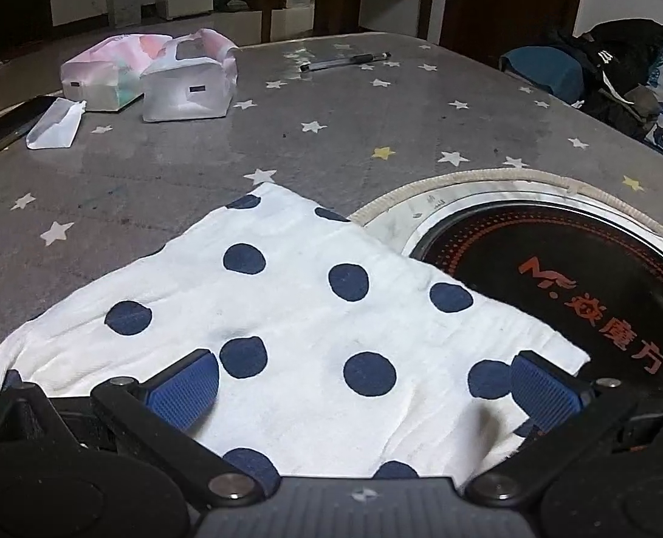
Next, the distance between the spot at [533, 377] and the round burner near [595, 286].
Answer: 19.3 cm
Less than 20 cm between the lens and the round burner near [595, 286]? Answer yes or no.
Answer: no
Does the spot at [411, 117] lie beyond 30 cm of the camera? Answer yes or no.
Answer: yes
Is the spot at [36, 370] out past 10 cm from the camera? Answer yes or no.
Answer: yes
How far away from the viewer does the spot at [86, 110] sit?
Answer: 42.3 cm
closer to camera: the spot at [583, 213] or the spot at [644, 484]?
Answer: the spot at [644, 484]
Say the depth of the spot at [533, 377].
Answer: 11.2 cm
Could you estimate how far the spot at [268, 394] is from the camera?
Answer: 16.3 cm
